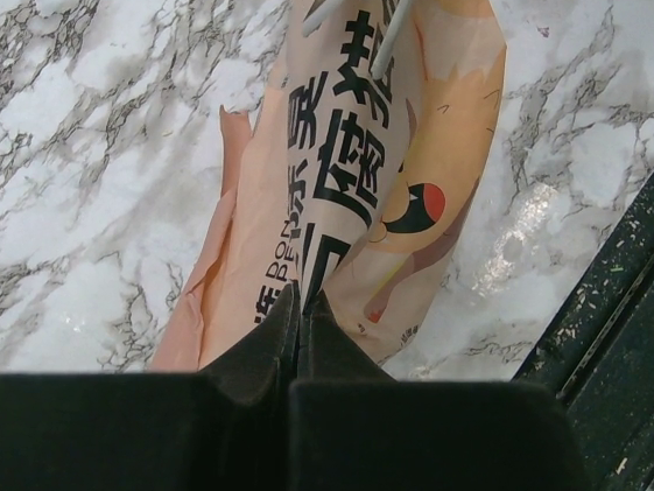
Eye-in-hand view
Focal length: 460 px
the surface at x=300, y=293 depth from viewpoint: 0.136 meters.
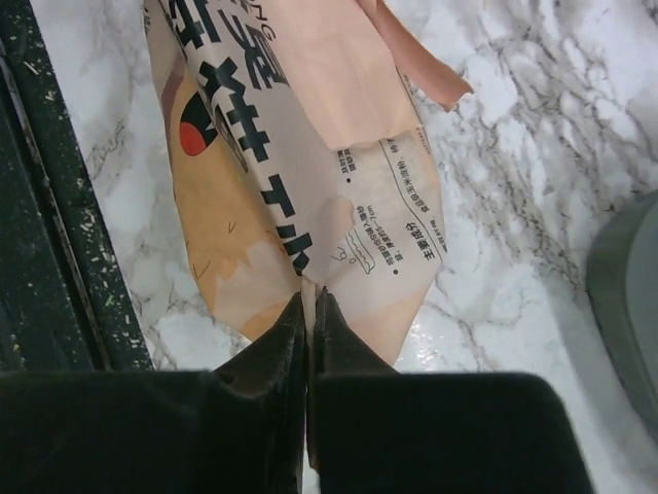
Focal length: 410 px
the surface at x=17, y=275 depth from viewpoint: 0.255 meters.
